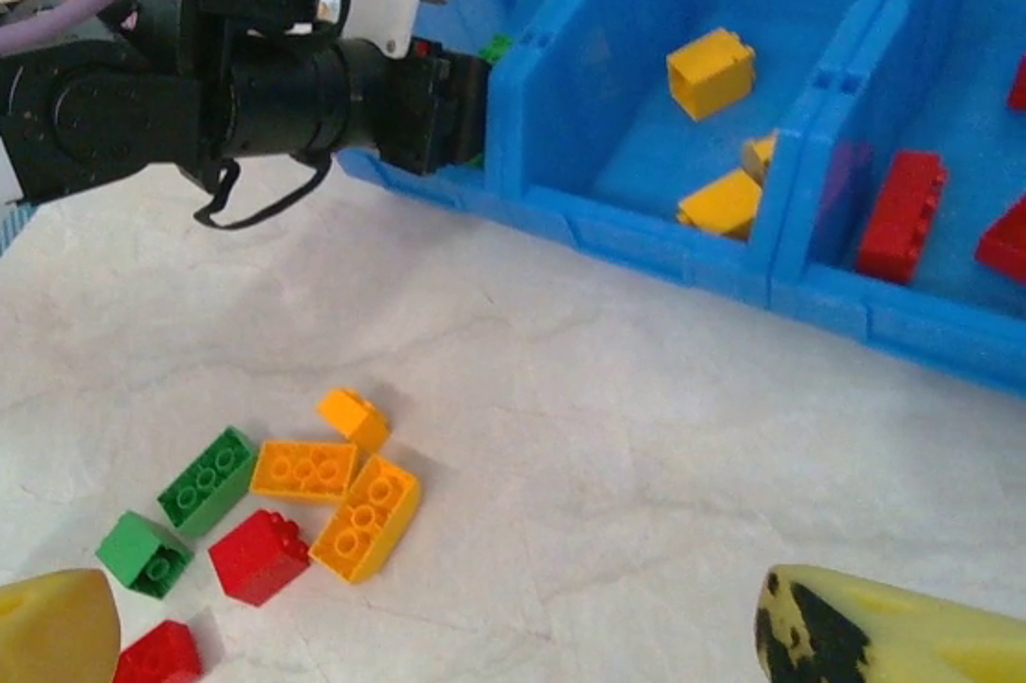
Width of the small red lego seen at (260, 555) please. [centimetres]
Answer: 5.0 centimetres
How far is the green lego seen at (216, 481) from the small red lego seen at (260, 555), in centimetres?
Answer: 7.1 centimetres
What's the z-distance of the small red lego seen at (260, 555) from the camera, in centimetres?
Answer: 38.7 centimetres
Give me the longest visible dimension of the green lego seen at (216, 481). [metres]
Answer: 0.068 metres
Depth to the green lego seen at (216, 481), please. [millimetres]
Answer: 439 millimetres
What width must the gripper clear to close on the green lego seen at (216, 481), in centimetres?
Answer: 3.7 centimetres
